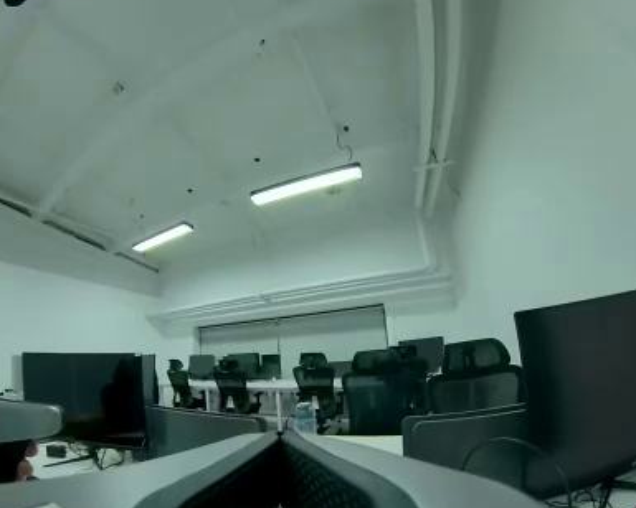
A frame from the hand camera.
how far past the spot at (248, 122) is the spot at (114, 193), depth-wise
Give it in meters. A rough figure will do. About 0.4 m
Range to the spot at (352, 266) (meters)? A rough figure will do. About 3.7 m
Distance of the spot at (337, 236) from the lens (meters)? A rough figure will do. About 3.9 m
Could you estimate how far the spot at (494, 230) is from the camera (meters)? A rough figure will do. About 2.1 m
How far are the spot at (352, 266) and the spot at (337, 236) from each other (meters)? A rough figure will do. About 0.5 m
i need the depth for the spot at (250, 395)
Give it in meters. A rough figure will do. About 3.1 m
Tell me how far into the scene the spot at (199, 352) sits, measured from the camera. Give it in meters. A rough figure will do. About 4.3 m
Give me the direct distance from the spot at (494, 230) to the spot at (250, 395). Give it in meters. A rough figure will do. About 3.6 m
